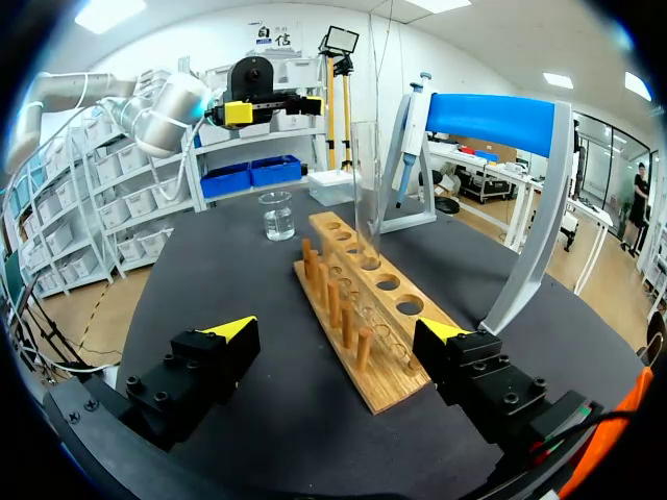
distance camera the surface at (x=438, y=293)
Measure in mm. 274
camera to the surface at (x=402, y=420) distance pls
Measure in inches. 5.4
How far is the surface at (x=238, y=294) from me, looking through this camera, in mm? 292
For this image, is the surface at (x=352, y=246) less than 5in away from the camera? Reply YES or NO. NO
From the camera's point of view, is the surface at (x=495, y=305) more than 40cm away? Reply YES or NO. NO
